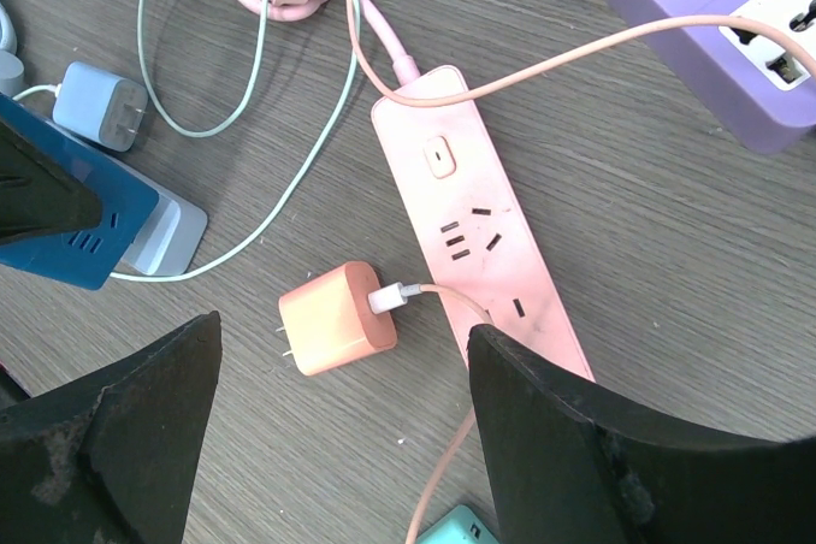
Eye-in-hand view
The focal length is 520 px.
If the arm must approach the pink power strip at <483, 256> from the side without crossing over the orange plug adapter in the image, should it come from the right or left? Right.
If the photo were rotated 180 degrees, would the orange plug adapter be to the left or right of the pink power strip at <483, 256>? Right.
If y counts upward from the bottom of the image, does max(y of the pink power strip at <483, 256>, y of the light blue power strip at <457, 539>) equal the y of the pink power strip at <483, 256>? Yes.
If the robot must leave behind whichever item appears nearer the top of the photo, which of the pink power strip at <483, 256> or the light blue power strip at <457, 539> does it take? The light blue power strip.
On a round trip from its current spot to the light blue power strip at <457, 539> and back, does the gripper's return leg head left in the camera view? Yes.
